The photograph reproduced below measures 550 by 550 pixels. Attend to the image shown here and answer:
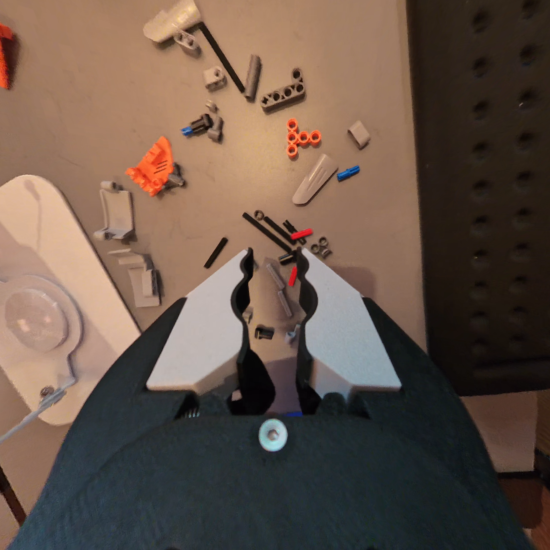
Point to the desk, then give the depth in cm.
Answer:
(89, 89), 17.4 cm

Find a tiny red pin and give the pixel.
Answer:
[292, 276]

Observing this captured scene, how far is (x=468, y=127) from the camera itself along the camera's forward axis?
0.138 metres

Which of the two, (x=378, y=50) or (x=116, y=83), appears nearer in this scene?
(x=378, y=50)

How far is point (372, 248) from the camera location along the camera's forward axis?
7.06 inches

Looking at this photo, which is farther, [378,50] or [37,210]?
[37,210]

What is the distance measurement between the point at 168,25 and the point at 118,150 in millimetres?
91

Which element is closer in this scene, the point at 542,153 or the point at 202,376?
the point at 202,376

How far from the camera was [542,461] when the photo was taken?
0.235 m

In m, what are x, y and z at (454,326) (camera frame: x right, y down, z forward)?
(0.130, 0.037, 0.168)

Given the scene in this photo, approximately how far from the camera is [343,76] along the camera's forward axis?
0.510 feet

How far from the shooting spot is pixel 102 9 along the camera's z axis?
16.1cm

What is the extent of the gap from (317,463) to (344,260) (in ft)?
0.506

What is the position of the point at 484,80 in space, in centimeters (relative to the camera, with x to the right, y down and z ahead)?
(11.9, -11.1, 13.1)

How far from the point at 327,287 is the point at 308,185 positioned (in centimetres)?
9.7

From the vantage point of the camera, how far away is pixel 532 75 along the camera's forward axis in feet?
0.422

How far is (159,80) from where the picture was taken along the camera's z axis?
0.168 metres

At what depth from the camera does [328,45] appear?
0.500 ft

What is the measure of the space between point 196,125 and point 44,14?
13.5 centimetres
